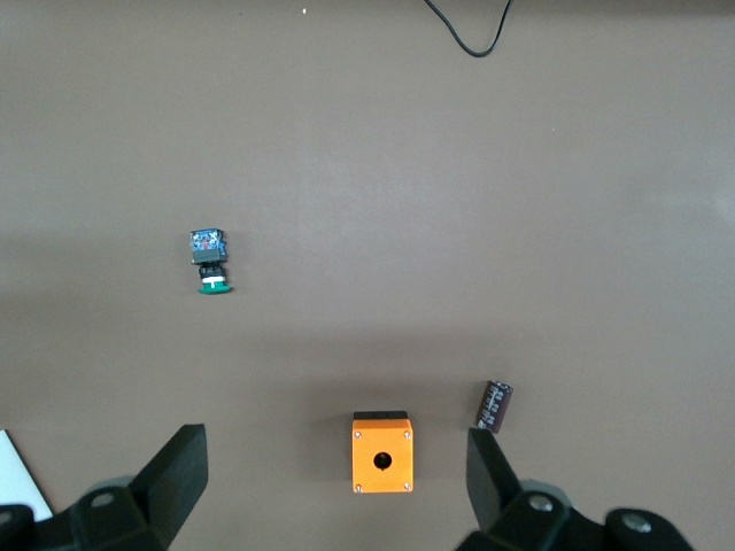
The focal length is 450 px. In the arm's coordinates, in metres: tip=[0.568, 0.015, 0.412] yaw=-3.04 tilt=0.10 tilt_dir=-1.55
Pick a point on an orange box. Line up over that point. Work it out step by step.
Orange box: at (381, 454)
Spot straight below the gripper: (356, 317)
Offset right in the image ≈ 0.029 m
Offset up in the image ≈ -0.164 m
Image right, in the arm's axes = (cos(yaw), sin(yaw)) = (cos(-3.04), sin(-3.04)) = (-0.995, -0.101)
Image up, in the arm's axes = (-sin(yaw), cos(yaw)) = (0.101, -0.995)
Move = offset right × image right + offset up × image up = 0.029 × (-0.995, -0.101) + (-0.164) × (0.101, -0.995) = (-0.045, 0.160) m
New position = tip + move = (0.568, 0.015) + (-0.045, 0.160) = (0.523, 0.175) m
Distance to move = √((-0.045)² + 0.160²) = 0.166 m
Lined up to begin with (within 0.02 m)? 0.166 ≥ 0.02, so no
